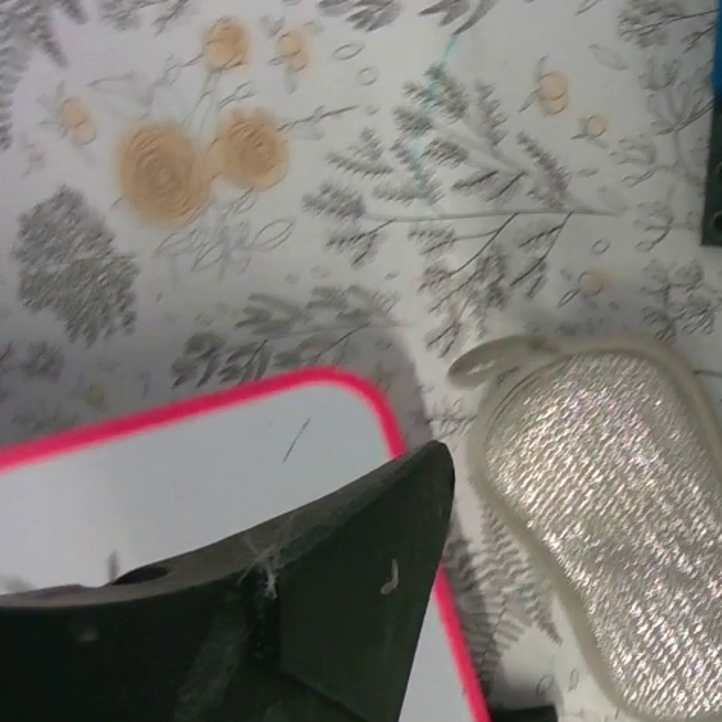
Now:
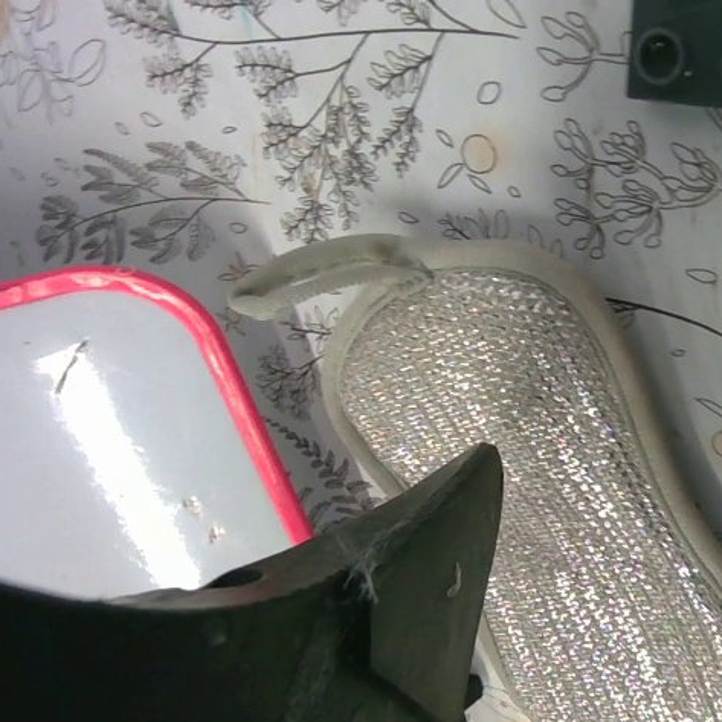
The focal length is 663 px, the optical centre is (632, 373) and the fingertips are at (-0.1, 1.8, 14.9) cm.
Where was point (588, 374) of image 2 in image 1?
[675, 416]
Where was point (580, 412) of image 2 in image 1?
[669, 444]
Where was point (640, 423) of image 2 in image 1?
[714, 445]
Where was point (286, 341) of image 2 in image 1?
[409, 429]
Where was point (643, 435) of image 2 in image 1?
[716, 454]
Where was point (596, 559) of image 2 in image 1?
[681, 559]
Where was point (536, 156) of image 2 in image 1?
[630, 283]
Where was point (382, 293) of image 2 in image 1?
[527, 375]
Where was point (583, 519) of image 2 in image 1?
[674, 528]
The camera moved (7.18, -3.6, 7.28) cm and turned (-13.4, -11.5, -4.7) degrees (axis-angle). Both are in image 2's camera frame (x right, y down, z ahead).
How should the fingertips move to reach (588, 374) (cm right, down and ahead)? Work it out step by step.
Same point in image 1: (675, 416)
Lens distortion: small
With the camera's turn undone = (675, 416) rotated by (13.4, 11.5, 4.7) degrees = (817, 268)
Disparity in x = 817 − 588 = 229 px
Pixels from centre = 817 − 632 = 185 px
Depth = (focal length × move right − pixels from centre × move ahead) ÷ disparity = (663 × 7.18 − 185 × 7.28) ÷ 229 = (4760.34 − 1346.8) ÷ 229 = 3413.54 ÷ 229 = 14.9 cm
Right of the camera = (x − centre x) × depth ÷ focal length = (588 − 632) × 14.9 ÷ 663 = -1.0 cm
Down from the camera = (y − centre y) × depth ÷ focal length = (374 − 373) × 14.9 ÷ 663 = 0.0 cm
From the fingertips = (right, down, depth) − fingertips = (-1.0, 0.0, 14.9) − (-0.1, 1.8, 14.9) = (-0.9, -1.8, 0.0) cm
Would closing now pinch that exact spot? maybe
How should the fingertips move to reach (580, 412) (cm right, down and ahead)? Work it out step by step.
Same point in image 1: (669, 444)
Lens distortion: small
With the camera's turn undone = (669, 444) rotated by (13.4, 11.5, 4.7) degrees = (807, 296)
Disparity in x = 807 − 580 = 227 px
Pixels from centre = 807 − 632 = 175 px
Depth = (focal length × move right − pixels from centre × move ahead) ÷ disparity = (663 × 7.18 − 175 × 7.28) ÷ 227 = (4760.34 − 1274) ÷ 227 = 3486.34 ÷ 227 = 15.4 cm
Right of the camera = (x − centre x) × depth ÷ focal length = (580 − 632) × 15.4 ÷ 663 = -1.2 cm
Down from the camera = (y − centre y) × depth ÷ focal length = (412 − 373) × 15.4 ÷ 663 = 0.9 cm
From the fingertips = (right, down, depth) − fingertips = (-1.2, 0.9, 15.4) − (-0.1, 1.8, 14.9) = (-1.1, -0.9, 0.5) cm
Would closing now pinch that exact spot? maybe
